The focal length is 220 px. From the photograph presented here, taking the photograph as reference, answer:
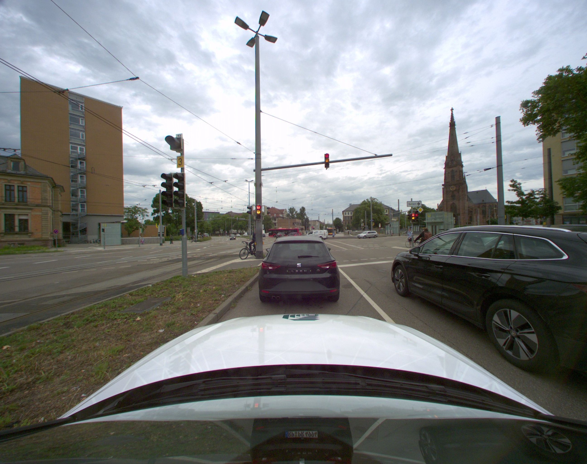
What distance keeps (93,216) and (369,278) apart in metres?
75.9

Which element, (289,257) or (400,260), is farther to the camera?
(400,260)

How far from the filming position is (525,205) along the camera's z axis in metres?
20.2

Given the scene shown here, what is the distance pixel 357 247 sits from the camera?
22.1 m

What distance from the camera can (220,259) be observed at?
1430 centimetres

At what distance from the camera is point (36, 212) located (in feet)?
108

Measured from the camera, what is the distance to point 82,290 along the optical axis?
253 inches

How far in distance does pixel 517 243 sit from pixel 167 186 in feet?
27.3

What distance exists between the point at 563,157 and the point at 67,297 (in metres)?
54.3

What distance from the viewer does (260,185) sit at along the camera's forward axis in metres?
13.2

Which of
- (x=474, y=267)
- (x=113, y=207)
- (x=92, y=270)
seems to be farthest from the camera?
(x=113, y=207)

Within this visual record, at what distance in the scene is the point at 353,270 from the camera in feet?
28.5

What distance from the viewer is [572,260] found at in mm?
2141

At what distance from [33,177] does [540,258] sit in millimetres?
52097

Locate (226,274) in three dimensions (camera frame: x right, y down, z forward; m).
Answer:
(-2.52, 1.53, 7.79)

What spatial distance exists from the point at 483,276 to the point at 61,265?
20018 mm

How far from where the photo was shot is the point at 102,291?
6462mm

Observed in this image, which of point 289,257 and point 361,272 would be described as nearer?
point 289,257

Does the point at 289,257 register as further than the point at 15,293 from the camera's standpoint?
No

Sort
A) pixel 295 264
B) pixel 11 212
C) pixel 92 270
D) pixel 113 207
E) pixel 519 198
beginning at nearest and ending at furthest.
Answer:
pixel 295 264, pixel 92 270, pixel 519 198, pixel 11 212, pixel 113 207

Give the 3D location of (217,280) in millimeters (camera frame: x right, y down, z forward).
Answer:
(-2473, 1501, 6750)

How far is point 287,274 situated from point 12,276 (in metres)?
13.6

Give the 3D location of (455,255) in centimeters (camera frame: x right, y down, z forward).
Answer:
(254, 40, 352)
